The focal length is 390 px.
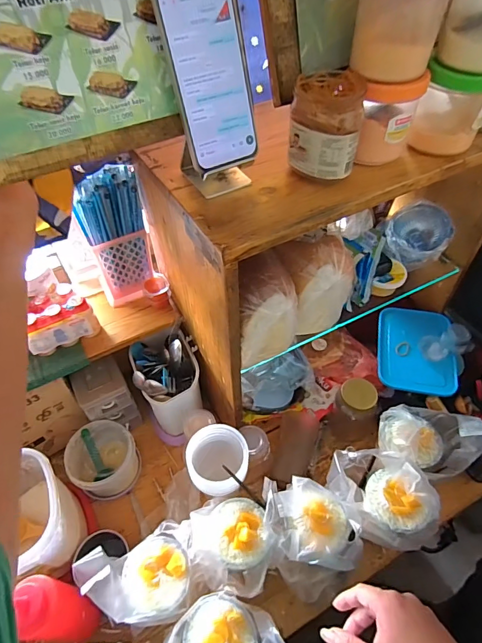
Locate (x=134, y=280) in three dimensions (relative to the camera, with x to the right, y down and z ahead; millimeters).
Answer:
(-198, -76, 722)

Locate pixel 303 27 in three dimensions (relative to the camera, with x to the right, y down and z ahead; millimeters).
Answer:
(67, -318, 431)

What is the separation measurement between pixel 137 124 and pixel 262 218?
0.527 feet

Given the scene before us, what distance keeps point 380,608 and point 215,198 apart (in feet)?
1.514

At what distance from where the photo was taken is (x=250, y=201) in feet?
1.491

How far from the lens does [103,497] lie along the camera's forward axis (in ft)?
2.259

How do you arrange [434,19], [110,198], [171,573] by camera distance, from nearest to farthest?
[434,19] → [171,573] → [110,198]

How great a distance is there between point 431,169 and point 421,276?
0.339 metres

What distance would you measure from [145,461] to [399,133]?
2.277ft

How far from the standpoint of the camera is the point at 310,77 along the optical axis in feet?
1.405

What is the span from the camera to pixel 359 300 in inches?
26.00

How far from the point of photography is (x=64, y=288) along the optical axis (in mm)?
668

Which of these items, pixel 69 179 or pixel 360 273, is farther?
pixel 360 273

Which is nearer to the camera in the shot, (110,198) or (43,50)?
(43,50)

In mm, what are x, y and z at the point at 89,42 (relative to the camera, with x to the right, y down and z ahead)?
(-140, -256, 361)

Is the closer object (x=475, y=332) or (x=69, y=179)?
(x=69, y=179)

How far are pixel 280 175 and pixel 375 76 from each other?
142 mm

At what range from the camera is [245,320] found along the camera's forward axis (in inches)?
19.76

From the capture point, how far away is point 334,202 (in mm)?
442

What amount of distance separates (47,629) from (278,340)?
0.459 m

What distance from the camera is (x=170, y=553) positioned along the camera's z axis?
0.526 metres

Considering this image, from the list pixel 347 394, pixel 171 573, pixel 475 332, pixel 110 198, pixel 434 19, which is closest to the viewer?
pixel 434 19

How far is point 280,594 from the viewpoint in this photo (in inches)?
24.14
